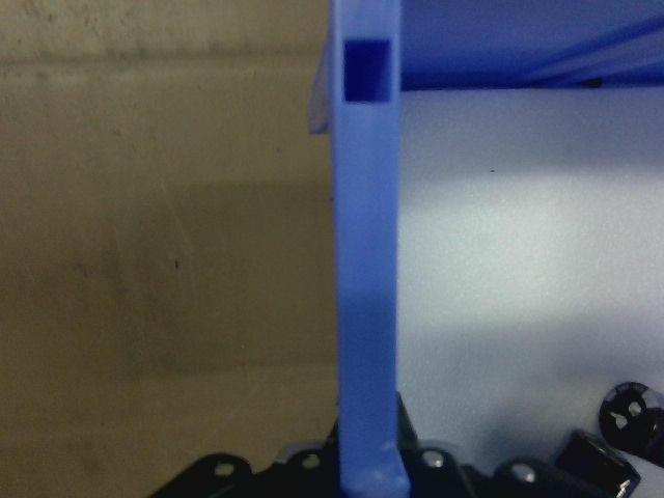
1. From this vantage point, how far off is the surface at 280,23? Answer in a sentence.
The z-distance from the camera to the surface at 280,23 is 28.0 centimetres.
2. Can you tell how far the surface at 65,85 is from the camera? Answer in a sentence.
The distance between the lens and the surface at 65,85 is 28.2 centimetres.
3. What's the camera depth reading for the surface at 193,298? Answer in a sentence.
The distance between the camera and the surface at 193,298 comes out to 31.5 centimetres.
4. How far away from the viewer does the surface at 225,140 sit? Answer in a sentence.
Seen from the camera, the surface at 225,140 lies at a depth of 29.4 centimetres.
